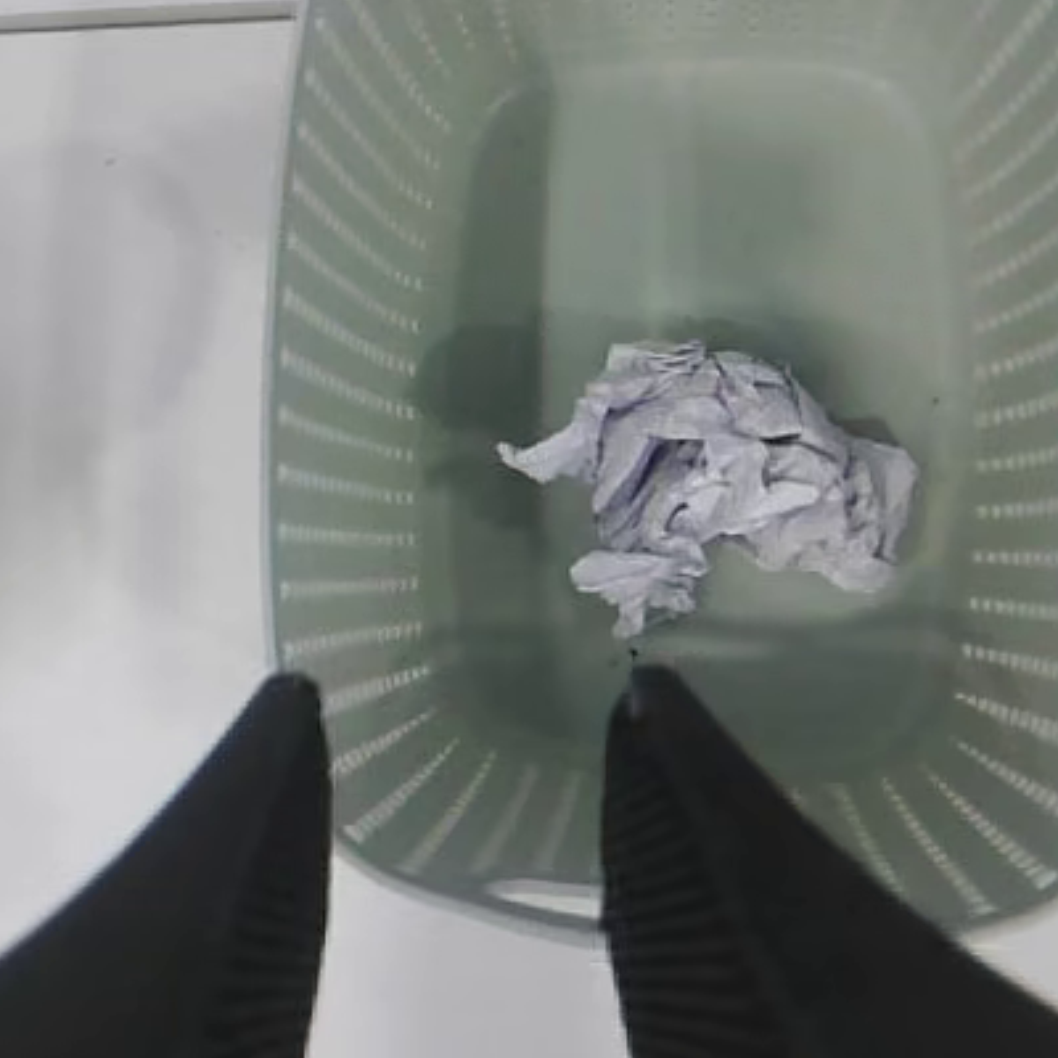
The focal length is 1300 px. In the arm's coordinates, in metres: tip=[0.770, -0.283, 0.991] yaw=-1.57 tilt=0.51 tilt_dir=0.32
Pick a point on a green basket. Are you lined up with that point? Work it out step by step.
Green basket: at (413, 382)
Spot straight below the gripper: (579, 583)
Offset right in the picture: about -0.040 m
Offset up in the picture: about 0.050 m
Picture right, in the arm's axes = (cos(yaw), sin(yaw)) = (cos(-1.57), sin(-1.57)) = (0.001, -1.000)
Picture up, in the arm's axes = (-sin(yaw), cos(yaw)) = (1.000, 0.001)
Move = offset right * picture right + offset up * picture up = -0.040 * (0.001, -1.000) + 0.050 * (1.000, 0.001) = (0.050, 0.040) m
New position = tip + move = (0.770, -0.283) + (0.050, 0.040) = (0.820, -0.243) m
Distance to move = sqrt(0.050^2 + 0.040^2) = 0.064 m
Lined up (within 0.02 m)? 0.064 >= 0.02, so no
